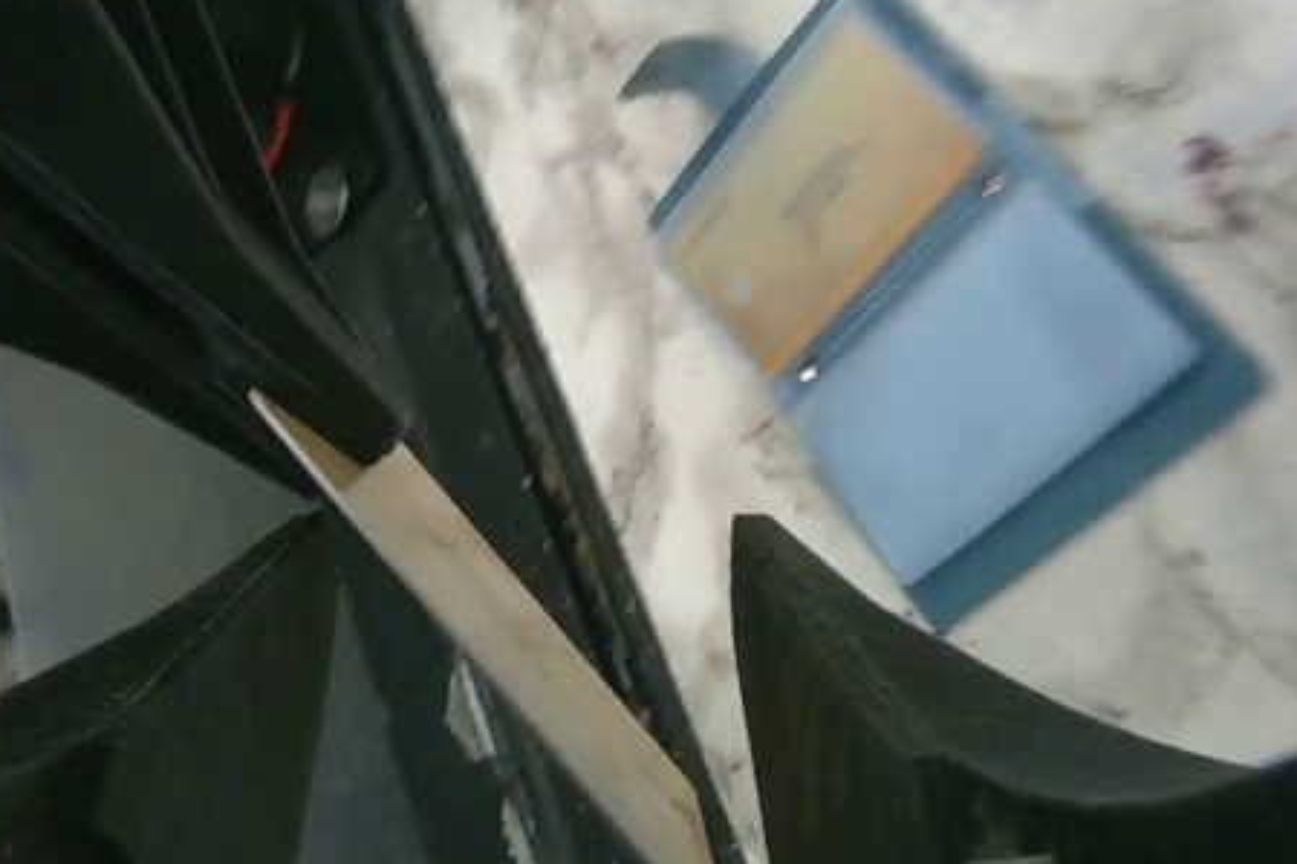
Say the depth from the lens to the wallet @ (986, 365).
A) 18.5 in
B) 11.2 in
B) 11.2 in
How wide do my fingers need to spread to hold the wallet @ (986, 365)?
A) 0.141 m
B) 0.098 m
B) 0.098 m
